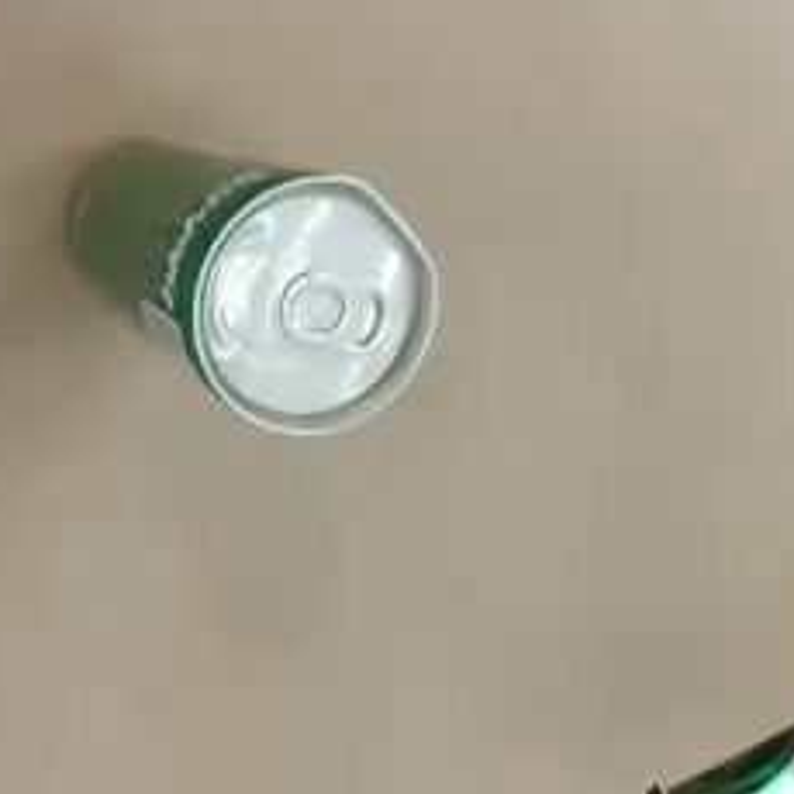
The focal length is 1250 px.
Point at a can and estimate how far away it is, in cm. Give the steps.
Location: (284, 277)
Opposite edges: (180, 348), (336, 178)
Span in the image = √((336 − 180)² + (348 − 178)²) = 231 px
Physical span ≈ 4.5 cm
Distance from the camera = focal length × physical span ÷ span in the image = 1250 × 4.5 ÷ 231 = 24.4 cm
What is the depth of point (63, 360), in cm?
35.9
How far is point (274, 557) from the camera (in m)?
0.405
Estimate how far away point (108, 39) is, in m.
0.329
